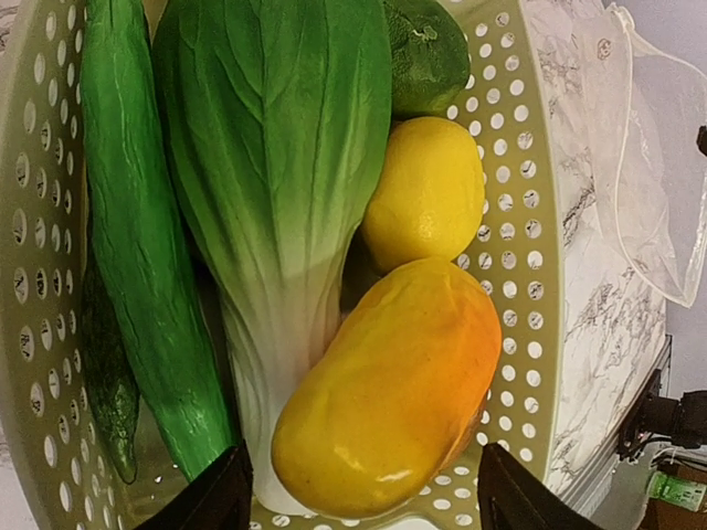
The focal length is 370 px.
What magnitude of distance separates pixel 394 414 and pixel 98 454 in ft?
0.379

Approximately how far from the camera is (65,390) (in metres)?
0.087

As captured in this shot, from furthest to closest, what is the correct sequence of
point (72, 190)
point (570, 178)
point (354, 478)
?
point (570, 178)
point (72, 190)
point (354, 478)

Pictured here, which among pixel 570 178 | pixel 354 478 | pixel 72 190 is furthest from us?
pixel 570 178

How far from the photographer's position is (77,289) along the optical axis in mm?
112

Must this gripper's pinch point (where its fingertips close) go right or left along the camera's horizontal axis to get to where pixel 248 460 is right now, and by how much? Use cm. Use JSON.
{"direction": "left", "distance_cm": 3.2}

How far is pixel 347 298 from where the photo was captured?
0.186 metres

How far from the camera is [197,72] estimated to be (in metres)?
0.097

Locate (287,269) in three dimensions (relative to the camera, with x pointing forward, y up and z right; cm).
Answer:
(11.5, 0.1, -2.3)

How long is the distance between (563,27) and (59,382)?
55.1 cm

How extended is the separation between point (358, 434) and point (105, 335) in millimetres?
98

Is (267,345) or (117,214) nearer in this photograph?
(117,214)

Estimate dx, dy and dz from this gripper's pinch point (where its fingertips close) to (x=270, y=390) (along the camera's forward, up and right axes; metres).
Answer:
(0.030, 0.012, -0.032)

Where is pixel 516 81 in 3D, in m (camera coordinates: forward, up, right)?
(0.164, 0.099, 0.080)

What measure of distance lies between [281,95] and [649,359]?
673 millimetres

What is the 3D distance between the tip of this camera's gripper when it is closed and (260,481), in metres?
0.059

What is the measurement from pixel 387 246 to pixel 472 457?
139 mm

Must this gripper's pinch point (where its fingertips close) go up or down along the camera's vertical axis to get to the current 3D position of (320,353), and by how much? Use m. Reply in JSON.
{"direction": "up", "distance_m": 0.025}

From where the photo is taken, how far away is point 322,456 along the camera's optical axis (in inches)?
3.12

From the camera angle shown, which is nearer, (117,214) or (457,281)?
(117,214)

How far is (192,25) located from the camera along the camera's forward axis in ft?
0.315

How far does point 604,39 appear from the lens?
0.432 metres

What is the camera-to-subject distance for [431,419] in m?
0.090

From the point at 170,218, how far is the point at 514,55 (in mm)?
179

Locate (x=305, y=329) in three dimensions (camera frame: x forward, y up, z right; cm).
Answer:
(12.3, -1.9, -1.8)

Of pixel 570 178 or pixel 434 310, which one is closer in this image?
pixel 434 310

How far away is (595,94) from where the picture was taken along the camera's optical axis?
380mm
